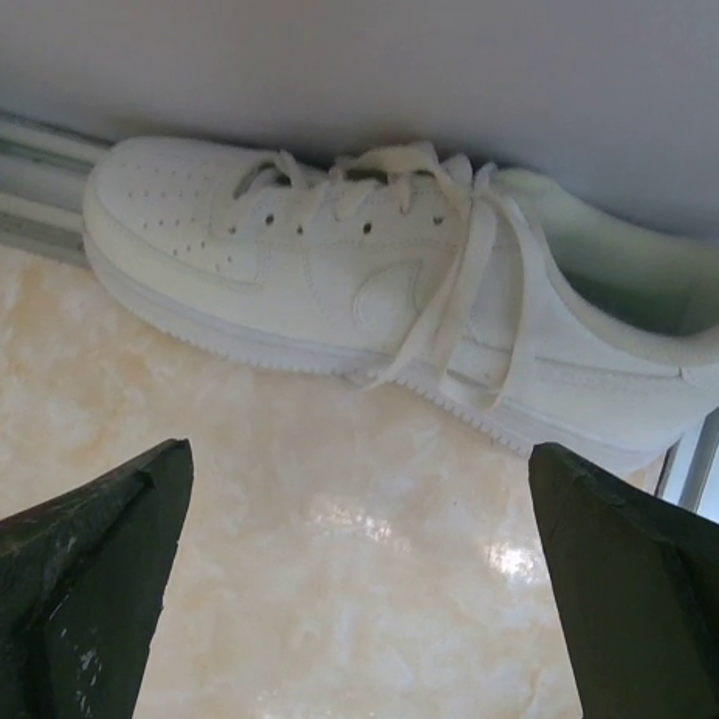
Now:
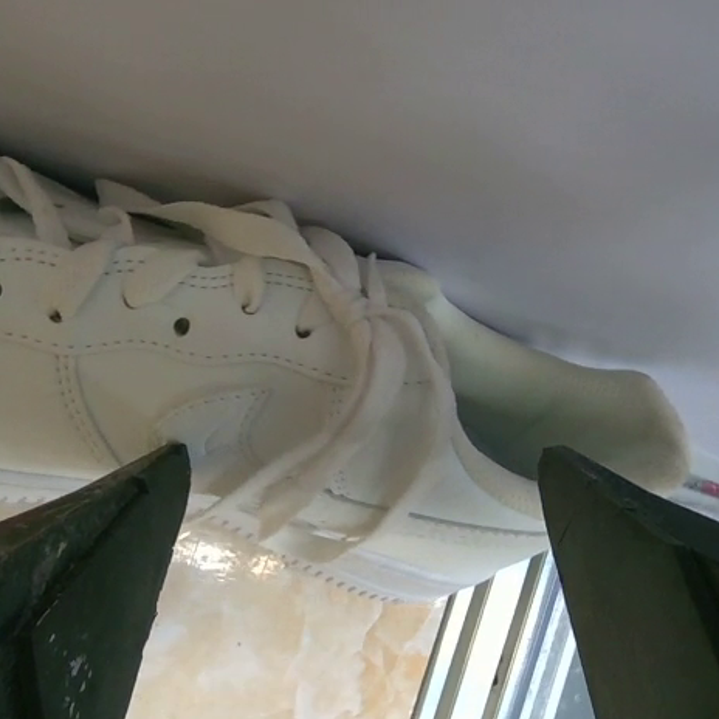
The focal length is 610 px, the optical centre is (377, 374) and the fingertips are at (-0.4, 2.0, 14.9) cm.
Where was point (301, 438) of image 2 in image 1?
[436, 289]
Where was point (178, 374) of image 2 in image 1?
[367, 259]
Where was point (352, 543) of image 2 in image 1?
[498, 392]
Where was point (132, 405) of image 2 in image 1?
[343, 283]
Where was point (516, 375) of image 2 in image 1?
[657, 258]
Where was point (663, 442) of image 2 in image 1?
out of view
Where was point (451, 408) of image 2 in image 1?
[547, 262]
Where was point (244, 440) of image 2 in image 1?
[410, 301]
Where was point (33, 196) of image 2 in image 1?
[291, 168]
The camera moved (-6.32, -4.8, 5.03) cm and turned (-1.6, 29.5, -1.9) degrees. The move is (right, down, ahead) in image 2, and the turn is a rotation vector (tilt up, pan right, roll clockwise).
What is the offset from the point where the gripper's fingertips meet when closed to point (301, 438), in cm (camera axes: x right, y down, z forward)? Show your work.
Match in image 1: (436, 289)
Lens distortion: small
Corrected for the turn = (436, 289) rotated by (1.6, -29.5, 1.9) degrees = (109, 259)
Shift in x = 109 - 301 = -192 px
Pixels from centre = 109 - 377 = -268 px
Depth = (focal length * move right - pixels from centre * move ahead) / shift = (610 * (-6.32) - (-268) * 5.03) / (-192) = (-3855.2 - (-1348.04)) / (-192) = -2507.16 / (-192) = 13.1 cm
Right of the camera = (x - centre x) * depth / focal length = (301 - 377) * 13.1 / 610 = -1.6 cm
Down from the camera = (y - centre y) * depth / focal length = (438 - 374) * 13.1 / 610 = 1.4 cm
From the fingertips = (right, down, depth) - fingertips = (-1.6, 1.4, 13.1) - (-0.4, 2.0, 14.9) = (-1.2, -0.6, -1.8) cm
Would closing now pinch that exact spot? maybe
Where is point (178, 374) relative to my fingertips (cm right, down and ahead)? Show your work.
Match in image 1: (367, 259)
Lens distortion: small
Corrected for the turn = (367, 259) rotated by (1.6, -29.5, 1.9) degrees = (23, 215)
Shift in y = 215 - 374 = -159 px
Pixels from centre = 215 - 374 = -159 px
Depth = (focal length * move down - pixels from centre * move ahead) / shift = (610 * (-4.8) - (-159) * 5.03) / (-159) = (-2928 - (-799.77)) / (-159) = -2128.23 / (-159) = 13.4 cm
Right of the camera = (x - centre x) * depth / focal length = (178 - 377) * 13.4 / 610 = -4.4 cm
Down from the camera = (y - centre y) * depth / focal length = (374 - 374) * 13.4 / 610 = 0.0 cm
From the fingertips = (right, down, depth) - fingertips = (-4.4, 0.0, 13.4) - (-0.4, 2.0, 14.9) = (-4.0, -2.0, -1.5) cm
Would closing now pinch that exact spot? no
